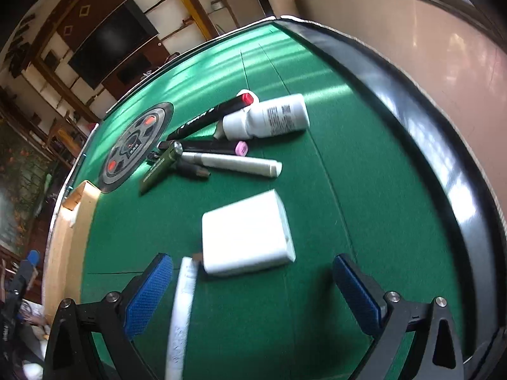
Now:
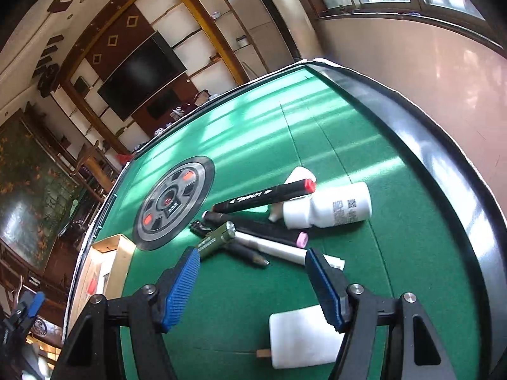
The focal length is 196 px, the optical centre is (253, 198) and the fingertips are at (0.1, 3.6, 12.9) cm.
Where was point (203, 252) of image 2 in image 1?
[154, 174]
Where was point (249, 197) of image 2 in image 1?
[196, 118]
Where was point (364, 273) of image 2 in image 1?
[303, 175]
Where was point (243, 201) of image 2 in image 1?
[191, 123]
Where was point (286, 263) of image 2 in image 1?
[227, 173]
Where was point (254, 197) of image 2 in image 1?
[200, 117]
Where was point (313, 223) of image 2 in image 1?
[252, 133]
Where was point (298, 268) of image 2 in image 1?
[238, 176]
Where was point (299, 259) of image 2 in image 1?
[237, 166]
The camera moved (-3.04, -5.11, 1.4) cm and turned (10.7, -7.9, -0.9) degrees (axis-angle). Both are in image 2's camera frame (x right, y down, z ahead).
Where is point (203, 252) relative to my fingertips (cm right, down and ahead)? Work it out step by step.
Same point in image 1: (154, 174)
Lens distortion: too large to triangulate
Estimated depth ≈ 21.4 cm
Right of the camera ≈ -5.8 cm
Down from the camera ≈ 6.3 cm
From the fingertips = (right, down, depth) - fingertips = (-5.8, 6.3, 21.4) - (0.1, 3.6, 12.9) = (-5.9, 2.7, 8.5) cm
Is that point where the fingertips would close? no
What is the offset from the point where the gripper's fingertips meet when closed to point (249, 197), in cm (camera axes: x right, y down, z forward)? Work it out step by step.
Same point in image 1: (196, 118)
Lens distortion: too large to triangulate
Estimated depth ≈ 21.4 cm
Right of the camera = (x - centre x) * depth / focal length = (249 - 253) * 21.4 / 196 = -0.4 cm
Down from the camera = (y - centre y) * depth / focal length = (197 - 198) * 21.4 / 196 = -0.1 cm
From the fingertips = (right, down, depth) - fingertips = (-0.4, -0.1, 21.4) - (0.1, 3.6, 12.9) = (-0.5, -3.7, 8.5) cm
Is that point where the fingertips would close? no
